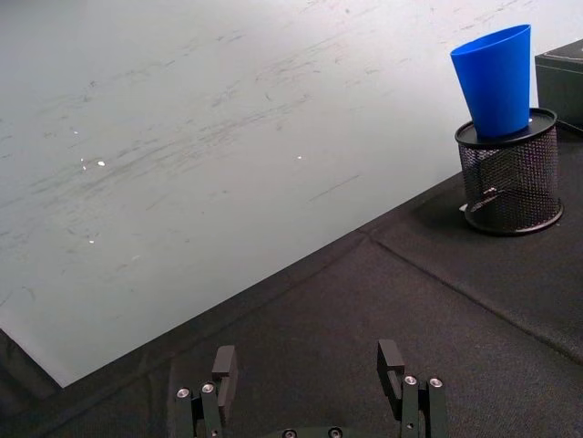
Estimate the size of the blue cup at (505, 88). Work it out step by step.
Real size: about 9.4 cm
Edge pixels: (488, 35), (519, 128)
Size in pixels = sqrt((519 - 488)^2 + (128 - 35)^2) = 98 px
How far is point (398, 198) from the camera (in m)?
0.81
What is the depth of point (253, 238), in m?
0.73
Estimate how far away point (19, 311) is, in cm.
63.5
